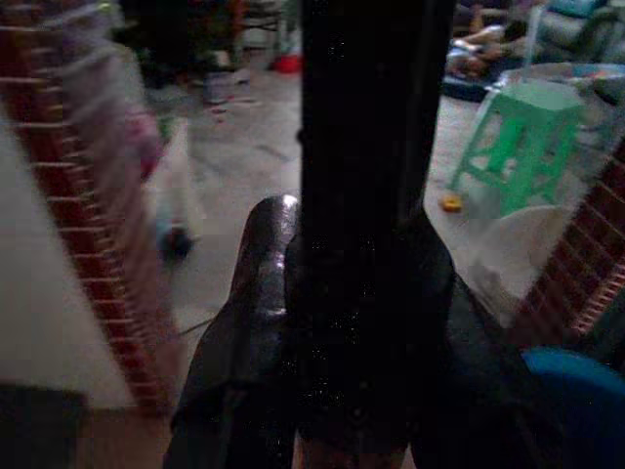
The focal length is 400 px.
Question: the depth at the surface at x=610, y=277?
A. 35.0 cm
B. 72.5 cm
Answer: B.

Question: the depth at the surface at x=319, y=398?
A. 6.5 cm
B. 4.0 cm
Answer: A.

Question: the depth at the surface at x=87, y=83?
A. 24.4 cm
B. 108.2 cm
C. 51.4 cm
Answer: C.

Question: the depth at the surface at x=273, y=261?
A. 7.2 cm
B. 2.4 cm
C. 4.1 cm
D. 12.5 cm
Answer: A.

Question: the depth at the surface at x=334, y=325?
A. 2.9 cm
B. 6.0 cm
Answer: B.

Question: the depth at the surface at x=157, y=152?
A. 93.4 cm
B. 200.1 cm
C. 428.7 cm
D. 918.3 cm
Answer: A.

